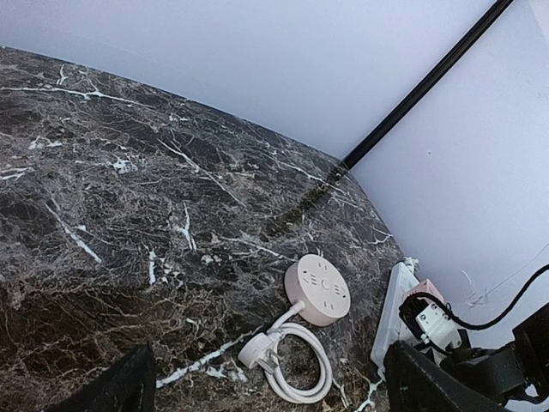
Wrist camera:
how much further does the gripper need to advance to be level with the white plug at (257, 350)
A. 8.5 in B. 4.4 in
B. 4.4 in
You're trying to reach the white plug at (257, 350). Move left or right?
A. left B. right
A. left
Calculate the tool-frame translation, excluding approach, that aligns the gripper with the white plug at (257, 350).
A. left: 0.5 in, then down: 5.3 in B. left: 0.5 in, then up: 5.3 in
A. left: 0.5 in, then down: 5.3 in
